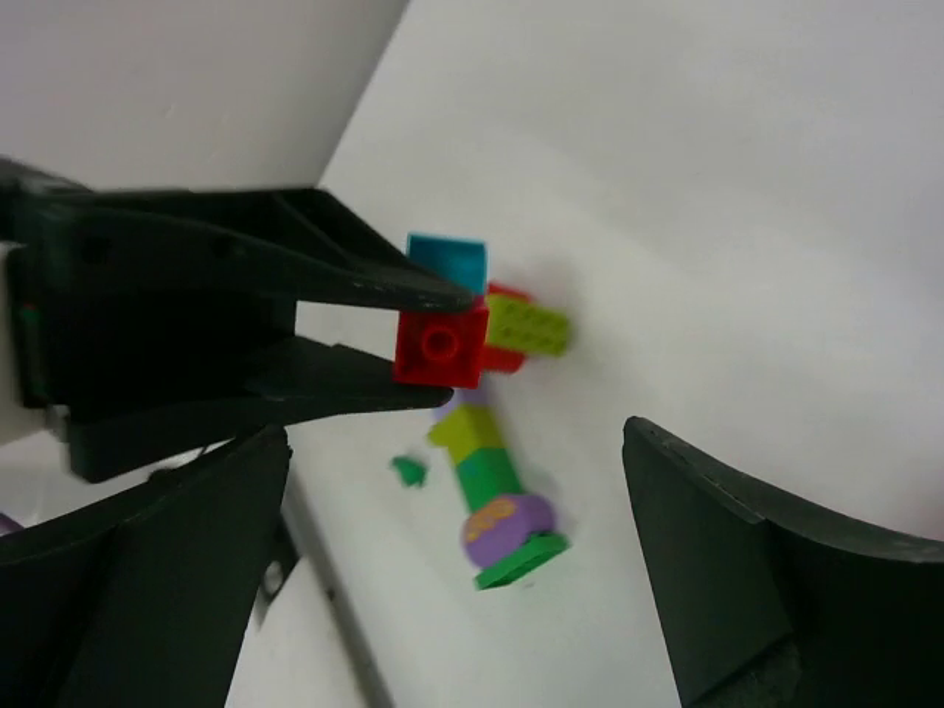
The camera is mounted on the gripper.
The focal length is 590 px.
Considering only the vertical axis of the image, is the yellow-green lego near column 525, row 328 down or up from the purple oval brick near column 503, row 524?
up
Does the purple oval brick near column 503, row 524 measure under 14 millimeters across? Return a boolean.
false
